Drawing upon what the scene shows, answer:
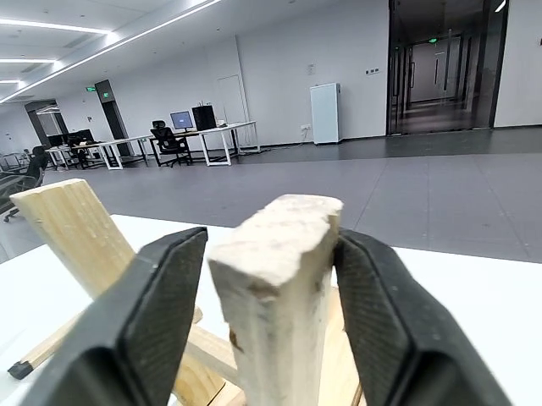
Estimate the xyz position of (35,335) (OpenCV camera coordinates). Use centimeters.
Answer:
(-35.4, 17.8, 38.4)

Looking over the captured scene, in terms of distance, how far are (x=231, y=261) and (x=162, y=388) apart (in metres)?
0.035

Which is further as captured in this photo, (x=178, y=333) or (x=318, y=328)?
(x=318, y=328)

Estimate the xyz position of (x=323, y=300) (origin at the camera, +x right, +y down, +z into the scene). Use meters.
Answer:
(0.020, 0.031, 0.095)

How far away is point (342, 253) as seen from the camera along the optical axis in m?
0.088

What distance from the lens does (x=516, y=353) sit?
0.249 meters

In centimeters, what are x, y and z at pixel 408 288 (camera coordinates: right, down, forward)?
(3.3, 1.7, 6.2)

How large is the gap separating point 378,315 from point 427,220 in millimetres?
2409

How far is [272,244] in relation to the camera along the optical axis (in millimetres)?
79

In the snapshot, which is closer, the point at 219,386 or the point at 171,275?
the point at 171,275

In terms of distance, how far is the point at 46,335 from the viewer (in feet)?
1.249

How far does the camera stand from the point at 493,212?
2062 millimetres

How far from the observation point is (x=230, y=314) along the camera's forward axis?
0.082 metres

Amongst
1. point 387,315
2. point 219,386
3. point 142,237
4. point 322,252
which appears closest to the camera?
point 387,315

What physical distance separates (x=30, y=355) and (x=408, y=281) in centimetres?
46.0

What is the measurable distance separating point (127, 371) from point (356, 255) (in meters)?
0.064

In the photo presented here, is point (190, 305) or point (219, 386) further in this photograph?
point (219, 386)

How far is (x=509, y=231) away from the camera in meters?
1.799

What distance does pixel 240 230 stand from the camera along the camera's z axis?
8.6 centimetres

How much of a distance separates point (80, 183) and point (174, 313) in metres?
0.129

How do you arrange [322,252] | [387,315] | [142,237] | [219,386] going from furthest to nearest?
[142,237] > [219,386] > [322,252] > [387,315]

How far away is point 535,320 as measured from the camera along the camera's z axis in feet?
0.904

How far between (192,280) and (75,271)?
114 mm
